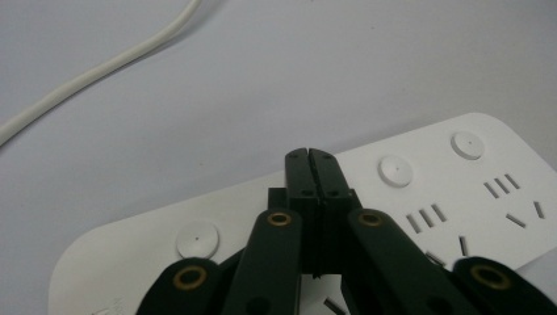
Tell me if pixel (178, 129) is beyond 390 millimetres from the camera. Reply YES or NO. NO.
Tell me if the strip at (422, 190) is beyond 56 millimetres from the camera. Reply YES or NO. YES.
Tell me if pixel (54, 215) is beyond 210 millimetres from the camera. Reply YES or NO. NO.
